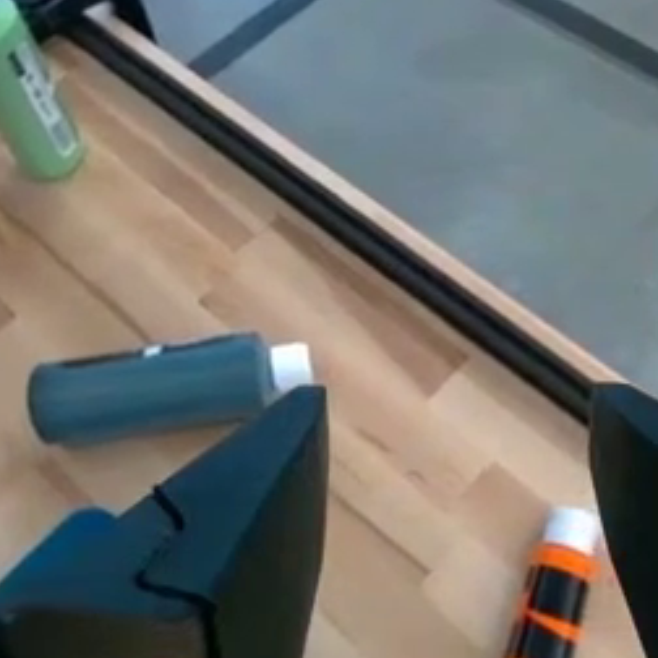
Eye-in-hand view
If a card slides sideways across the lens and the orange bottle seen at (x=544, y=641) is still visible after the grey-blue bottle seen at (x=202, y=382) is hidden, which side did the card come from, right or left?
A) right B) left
B
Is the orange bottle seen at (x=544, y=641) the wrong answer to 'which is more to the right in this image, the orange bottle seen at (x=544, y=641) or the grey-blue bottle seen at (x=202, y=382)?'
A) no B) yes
A
